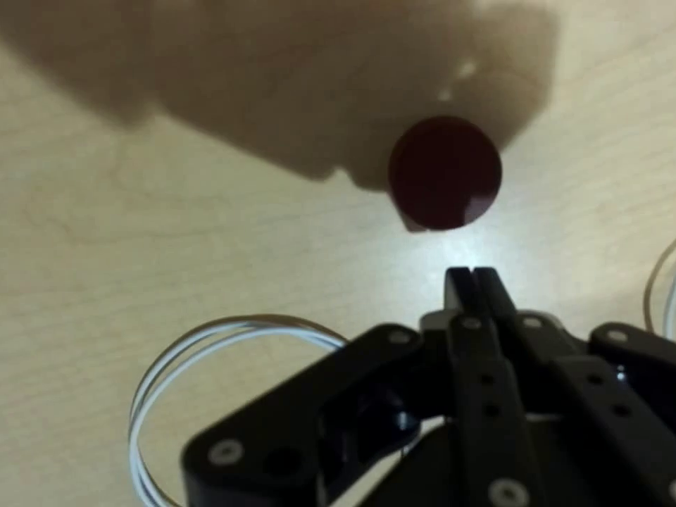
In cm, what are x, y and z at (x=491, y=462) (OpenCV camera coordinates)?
(2.2, 3.0, 7.3)

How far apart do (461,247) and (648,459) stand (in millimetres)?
136

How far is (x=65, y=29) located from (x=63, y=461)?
0.624ft

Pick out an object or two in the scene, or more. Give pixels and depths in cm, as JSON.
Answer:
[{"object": "lid", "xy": [446, 173], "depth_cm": 16.3}]

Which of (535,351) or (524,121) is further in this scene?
(524,121)

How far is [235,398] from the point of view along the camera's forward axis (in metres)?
0.24

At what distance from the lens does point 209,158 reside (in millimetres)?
192

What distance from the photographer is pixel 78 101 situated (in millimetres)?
185

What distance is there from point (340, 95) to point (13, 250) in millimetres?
138

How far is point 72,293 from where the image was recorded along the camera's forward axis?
0.22m

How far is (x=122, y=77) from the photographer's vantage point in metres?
0.18

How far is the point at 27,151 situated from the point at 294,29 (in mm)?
103

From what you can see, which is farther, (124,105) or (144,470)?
(144,470)

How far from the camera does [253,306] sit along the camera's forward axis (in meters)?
0.22

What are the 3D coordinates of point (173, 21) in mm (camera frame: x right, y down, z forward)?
(-53, -75, 173)

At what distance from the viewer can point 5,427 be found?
0.803ft

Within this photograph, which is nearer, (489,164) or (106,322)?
(489,164)

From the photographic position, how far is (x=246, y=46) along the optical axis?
176 mm
